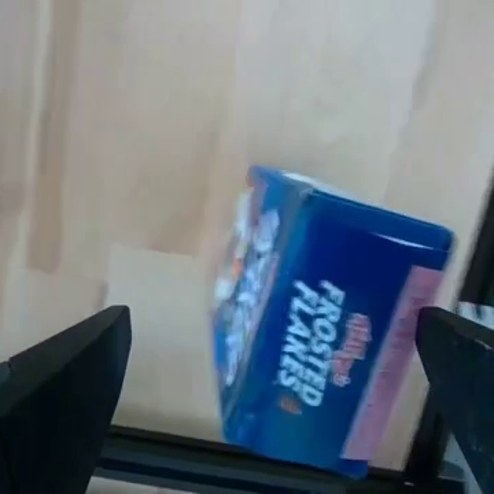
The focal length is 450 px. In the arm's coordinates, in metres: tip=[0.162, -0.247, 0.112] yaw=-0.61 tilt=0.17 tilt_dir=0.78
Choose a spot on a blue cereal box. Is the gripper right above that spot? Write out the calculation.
Blue cereal box: pixel (332, 269)
Spot straight below the gripper: (279, 325)
Offset right in the image ~ 0.012 m
Offset up in the image ~ 0.014 m
Image right, in the arm's axes = (cos(yaw), sin(yaw)) = (cos(-0.61), sin(-0.61)) = (0.820, -0.573)
Image up, in the arm's axes = (-sin(yaw), cos(yaw)) = (0.573, 0.820)
Move = offset right * image right + offset up * image up = 0.012 * (0.820, -0.573) + 0.014 * (0.573, 0.820) = (0.018, 0.005) m
Goal = tip + move = (0.162, -0.247) + (0.018, 0.005) = (0.180, -0.242) m
Distance to move = sqrt(0.018**2 + 0.005**2) = 0.019 m
Lined up (within 0.02 m)? 0.019 < 0.02, so yes
